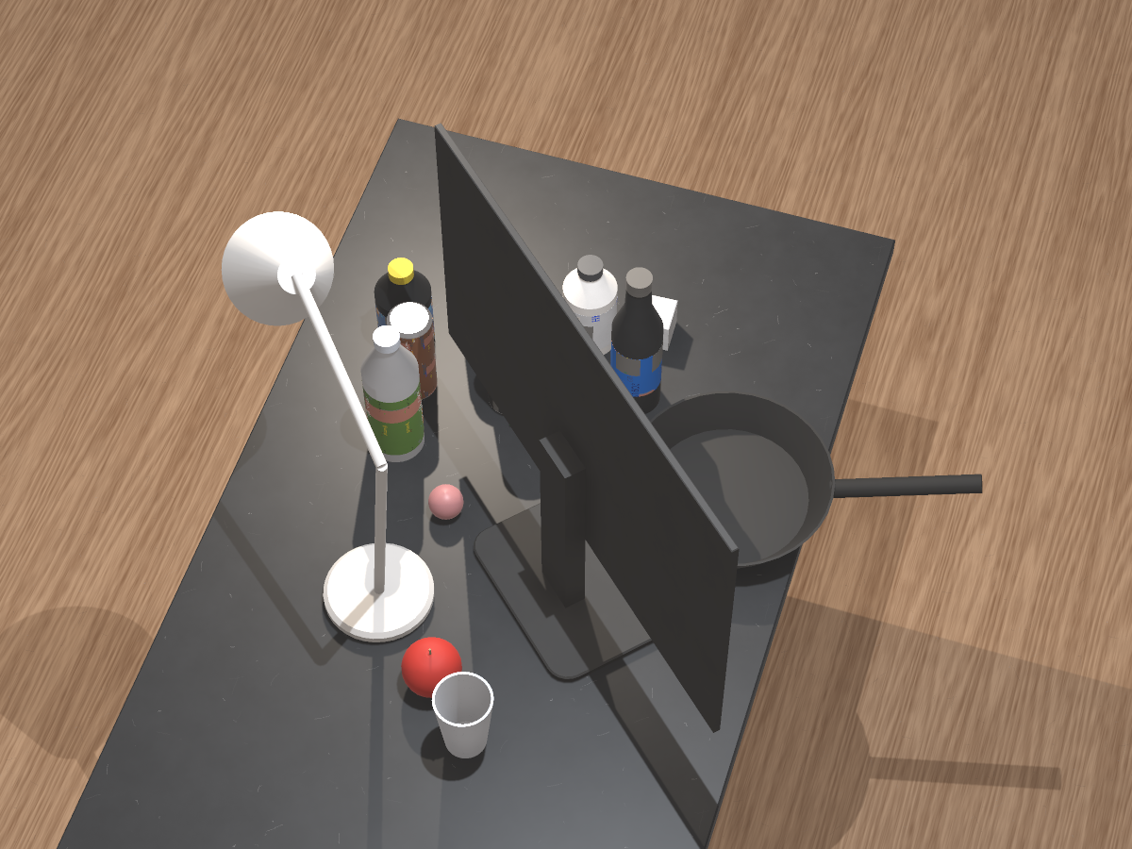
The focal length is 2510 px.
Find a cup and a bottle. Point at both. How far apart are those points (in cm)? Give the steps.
Cup: at (463, 712), depth ≈ 274.6 cm
Bottle: at (639, 341), depth ≈ 287.0 cm
Offset across the image ≈ 45.4 cm
Depth offset = 287.0 − 274.6 = 12.4 cm
Straight-line distance = √(offset across the image² + depth offset²) = √(45.4² + 12.4²) = 47.1 cm
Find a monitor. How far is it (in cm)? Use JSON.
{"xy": [581, 471], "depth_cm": 261.4}
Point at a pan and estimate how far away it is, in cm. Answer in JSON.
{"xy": [771, 471], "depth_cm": 294.1}
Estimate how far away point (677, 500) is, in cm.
238.5
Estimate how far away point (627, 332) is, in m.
2.866
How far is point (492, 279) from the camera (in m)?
2.636
